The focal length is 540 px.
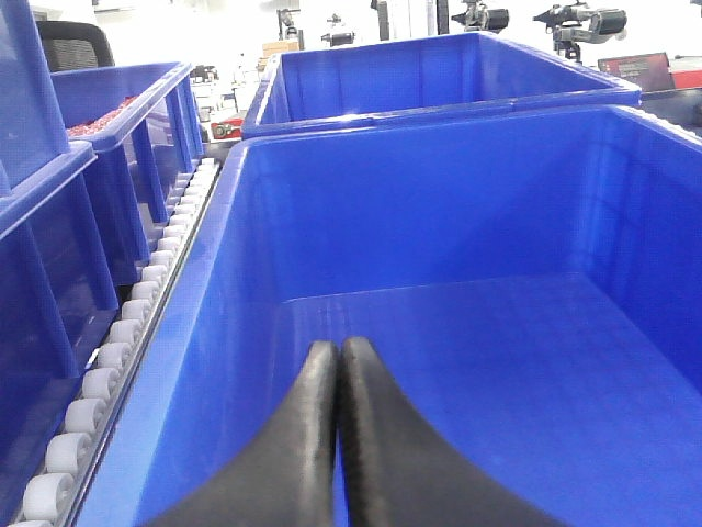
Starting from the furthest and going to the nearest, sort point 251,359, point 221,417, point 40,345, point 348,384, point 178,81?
1. point 178,81
2. point 40,345
3. point 251,359
4. point 221,417
5. point 348,384

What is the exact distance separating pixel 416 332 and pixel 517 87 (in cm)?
42.3

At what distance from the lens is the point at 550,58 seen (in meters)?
0.638

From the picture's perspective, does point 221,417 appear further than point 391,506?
Yes

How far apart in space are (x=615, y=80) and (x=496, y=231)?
7.20 inches

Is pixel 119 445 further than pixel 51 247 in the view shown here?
No

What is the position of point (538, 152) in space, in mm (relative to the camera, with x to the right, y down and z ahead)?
(174, -76, 468)

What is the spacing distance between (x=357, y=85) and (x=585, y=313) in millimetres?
587

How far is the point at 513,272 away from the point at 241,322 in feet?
0.983

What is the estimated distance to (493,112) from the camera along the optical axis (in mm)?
464

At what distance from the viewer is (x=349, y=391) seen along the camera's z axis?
0.326 ft

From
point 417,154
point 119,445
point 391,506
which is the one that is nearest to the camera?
point 391,506

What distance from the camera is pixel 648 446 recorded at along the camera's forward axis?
0.343m

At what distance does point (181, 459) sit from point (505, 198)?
37.7cm

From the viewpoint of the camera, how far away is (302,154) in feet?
1.519

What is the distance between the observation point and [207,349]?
247 mm

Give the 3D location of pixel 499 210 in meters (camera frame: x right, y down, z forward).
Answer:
(0.149, -0.027, 0.492)

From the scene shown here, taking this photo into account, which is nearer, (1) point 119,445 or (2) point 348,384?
(2) point 348,384

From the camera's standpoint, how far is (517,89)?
72.7 cm

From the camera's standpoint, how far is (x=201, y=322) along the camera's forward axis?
239mm

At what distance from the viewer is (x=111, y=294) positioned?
21.60 inches

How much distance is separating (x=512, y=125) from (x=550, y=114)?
0.031m

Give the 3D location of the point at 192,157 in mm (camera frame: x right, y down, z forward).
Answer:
(-255, -147, 963)
